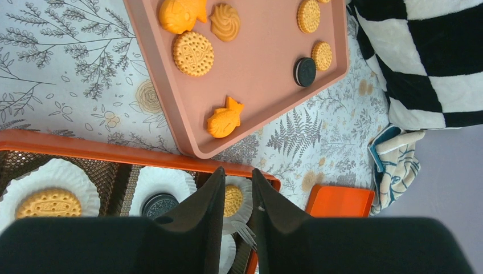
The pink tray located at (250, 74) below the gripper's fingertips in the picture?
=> no
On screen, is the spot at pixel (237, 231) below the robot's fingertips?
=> yes
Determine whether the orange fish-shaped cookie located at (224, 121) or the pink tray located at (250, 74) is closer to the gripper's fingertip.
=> orange fish-shaped cookie
